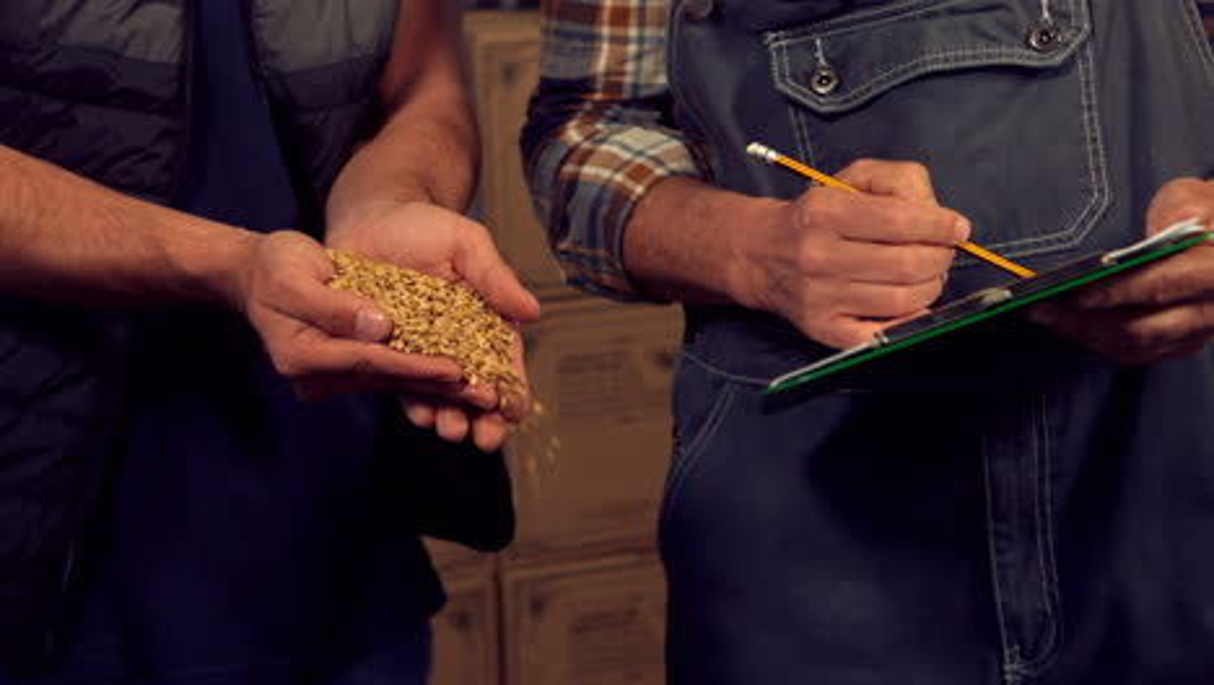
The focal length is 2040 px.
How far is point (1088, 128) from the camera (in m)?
1.187
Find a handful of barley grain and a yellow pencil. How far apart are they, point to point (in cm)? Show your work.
Handful of barley grain: pixel (434, 317), depth ≈ 114.3 cm
Yellow pencil: pixel (844, 185), depth ≈ 116.2 cm
Offset in the image plane ≈ 24.4 cm
Depth offset = 116.2 - 114.3 = 1.9 cm
Total distance = sqrt(offset in the image plane^2 + depth offset^2) = sqrt(24.4^2 + 1.9^2) = 24.5 cm
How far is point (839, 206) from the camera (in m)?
1.143
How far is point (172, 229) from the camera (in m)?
1.143
